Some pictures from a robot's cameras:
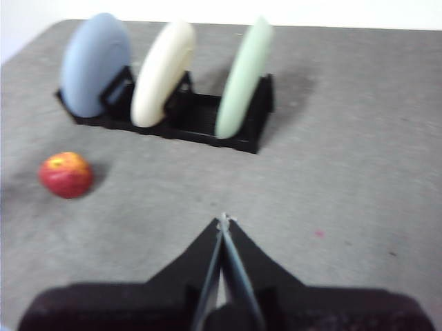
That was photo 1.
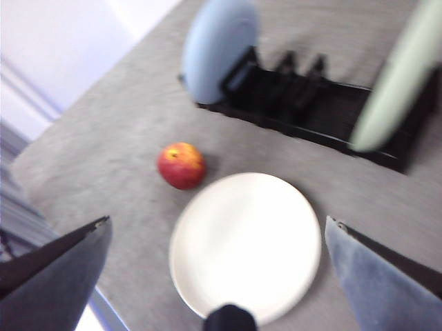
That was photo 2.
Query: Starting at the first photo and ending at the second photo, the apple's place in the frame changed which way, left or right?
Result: Right.
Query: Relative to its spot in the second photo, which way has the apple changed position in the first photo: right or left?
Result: Left.
